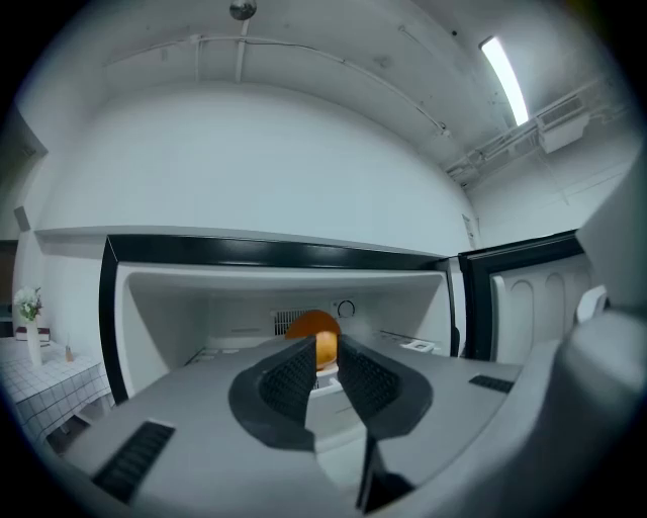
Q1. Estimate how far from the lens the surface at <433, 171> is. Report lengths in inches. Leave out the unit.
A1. 63.4

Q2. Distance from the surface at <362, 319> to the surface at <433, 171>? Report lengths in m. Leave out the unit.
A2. 2.261

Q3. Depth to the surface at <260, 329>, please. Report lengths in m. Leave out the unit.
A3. 0.266

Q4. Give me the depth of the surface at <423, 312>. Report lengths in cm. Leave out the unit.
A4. 22.4

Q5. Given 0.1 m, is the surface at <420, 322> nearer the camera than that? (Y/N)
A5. N.

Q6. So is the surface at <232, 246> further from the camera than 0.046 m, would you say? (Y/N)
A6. Y.

